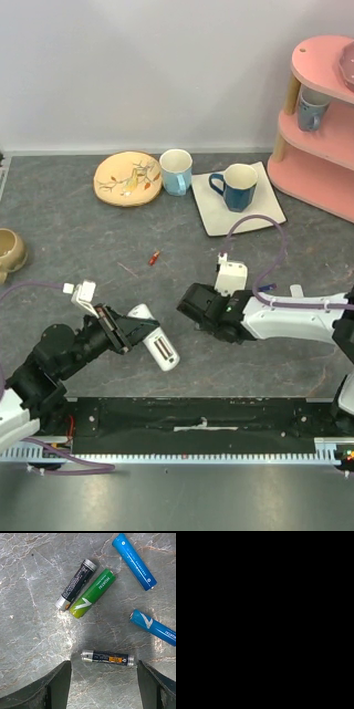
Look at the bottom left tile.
Please report the distance between the lens and the dark battery near (107, 658). (Unit: m)
=> approximately 0.147 m
Side offset from my fingertips to the dark battery near (107, 658), in m?
=> 0.003 m right
